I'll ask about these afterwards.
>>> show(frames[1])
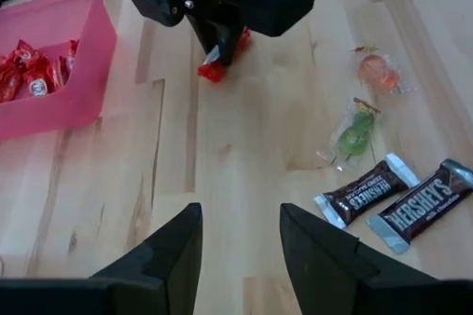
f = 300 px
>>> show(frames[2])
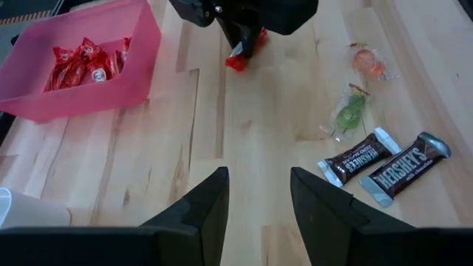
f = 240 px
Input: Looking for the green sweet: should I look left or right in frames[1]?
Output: Right
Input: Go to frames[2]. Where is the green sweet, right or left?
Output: Right
